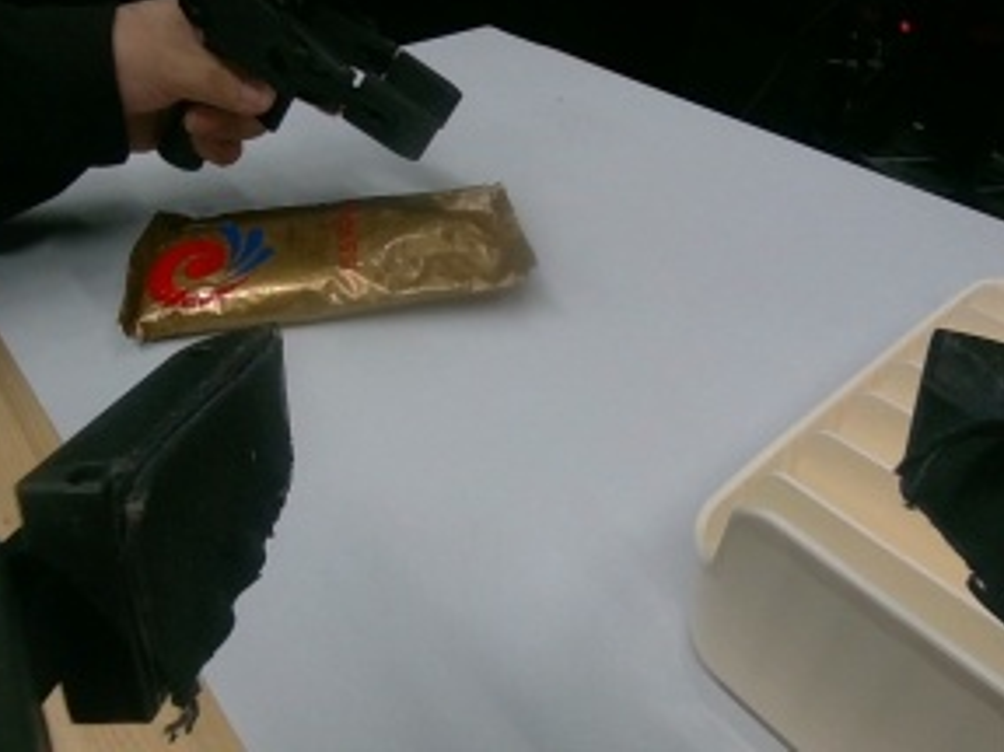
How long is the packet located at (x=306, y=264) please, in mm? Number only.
193
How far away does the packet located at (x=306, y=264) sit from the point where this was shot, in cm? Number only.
36.6
